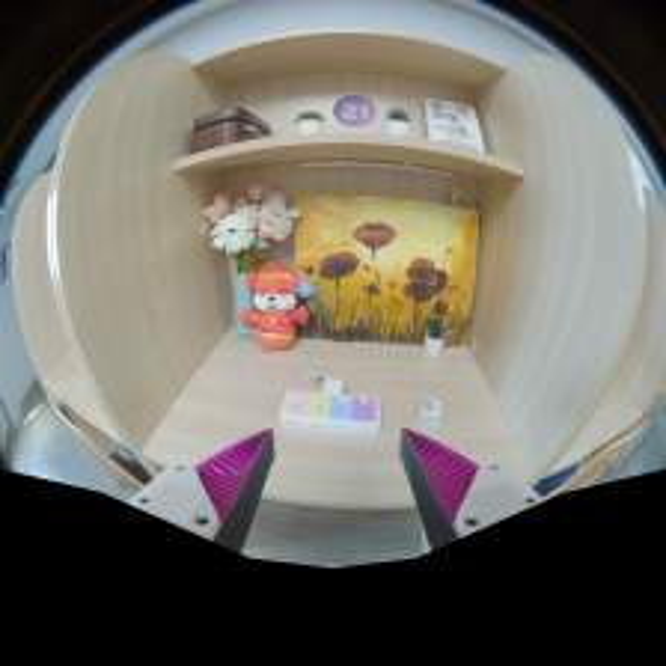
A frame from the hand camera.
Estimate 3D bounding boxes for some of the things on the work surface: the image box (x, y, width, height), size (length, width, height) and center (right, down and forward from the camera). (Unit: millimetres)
- white pill organizer box: [279, 392, 102, 42], [181, 67, 40], [-6, 157, 472] mm
- small white box: [419, 398, 24, 27], [44, 42, 28], [194, 158, 480] mm

